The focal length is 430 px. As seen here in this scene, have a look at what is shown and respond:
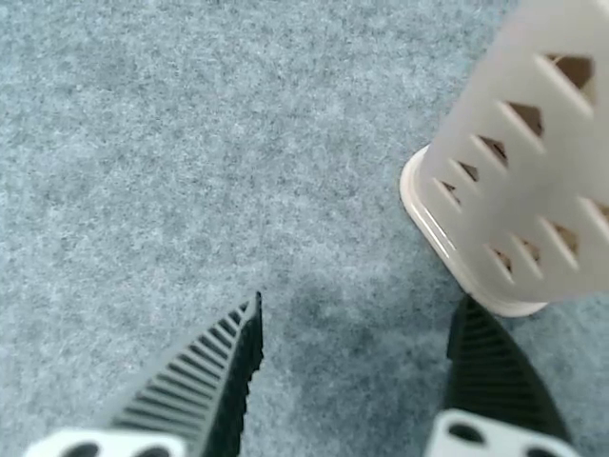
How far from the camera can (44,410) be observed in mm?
133

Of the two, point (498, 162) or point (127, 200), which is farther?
point (127, 200)

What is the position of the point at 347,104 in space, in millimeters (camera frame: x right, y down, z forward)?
(16, -46, 156)

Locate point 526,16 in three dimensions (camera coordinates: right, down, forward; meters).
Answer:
(0.037, -0.036, 0.072)

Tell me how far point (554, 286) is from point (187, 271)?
10.6cm

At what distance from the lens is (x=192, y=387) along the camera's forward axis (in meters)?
0.087

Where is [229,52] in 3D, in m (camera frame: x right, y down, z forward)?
(-0.027, -0.066, 0.160)

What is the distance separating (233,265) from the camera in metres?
0.143

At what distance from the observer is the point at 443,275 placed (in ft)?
0.469

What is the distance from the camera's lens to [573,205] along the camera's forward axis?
0.082 metres

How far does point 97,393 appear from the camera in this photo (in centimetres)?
13.5

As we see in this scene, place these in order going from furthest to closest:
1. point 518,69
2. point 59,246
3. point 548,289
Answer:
point 59,246
point 548,289
point 518,69

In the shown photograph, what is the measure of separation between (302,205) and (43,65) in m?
0.110

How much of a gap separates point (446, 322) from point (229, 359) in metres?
0.077

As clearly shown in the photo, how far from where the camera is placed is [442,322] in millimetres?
140

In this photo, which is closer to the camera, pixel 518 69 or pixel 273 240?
pixel 518 69

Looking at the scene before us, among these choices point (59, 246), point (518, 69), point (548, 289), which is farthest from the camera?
point (59, 246)

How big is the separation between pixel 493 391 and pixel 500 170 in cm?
4.6

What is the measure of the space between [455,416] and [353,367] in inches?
2.60

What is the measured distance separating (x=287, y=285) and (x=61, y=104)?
0.105 m

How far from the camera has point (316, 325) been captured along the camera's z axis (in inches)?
5.49

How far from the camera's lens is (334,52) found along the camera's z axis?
160mm

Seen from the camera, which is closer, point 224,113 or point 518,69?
point 518,69
